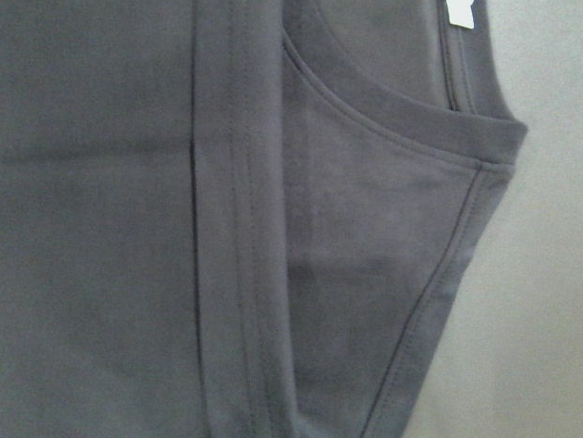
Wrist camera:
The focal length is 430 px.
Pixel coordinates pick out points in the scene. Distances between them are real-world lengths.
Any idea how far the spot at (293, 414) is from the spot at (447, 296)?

7.5 cm

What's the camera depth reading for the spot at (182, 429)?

15.7 cm

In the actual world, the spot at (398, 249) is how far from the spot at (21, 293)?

14.1 cm

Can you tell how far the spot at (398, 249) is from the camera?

17.3 cm

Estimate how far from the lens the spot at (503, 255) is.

17.9 cm

